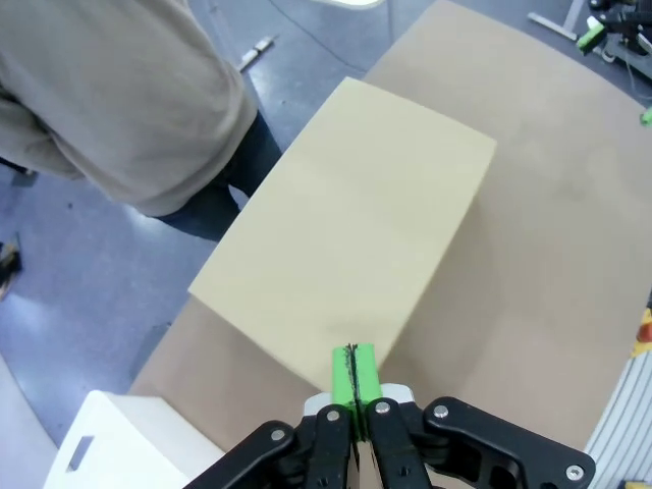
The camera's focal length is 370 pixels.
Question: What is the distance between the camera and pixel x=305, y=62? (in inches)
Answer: 70.2

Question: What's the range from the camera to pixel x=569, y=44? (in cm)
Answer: 158.9

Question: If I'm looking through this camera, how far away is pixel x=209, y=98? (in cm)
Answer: 57.4

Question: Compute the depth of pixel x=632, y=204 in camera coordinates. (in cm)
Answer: 46.3

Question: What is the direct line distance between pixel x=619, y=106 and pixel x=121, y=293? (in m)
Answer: 1.971

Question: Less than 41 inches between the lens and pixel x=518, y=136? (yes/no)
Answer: Yes.

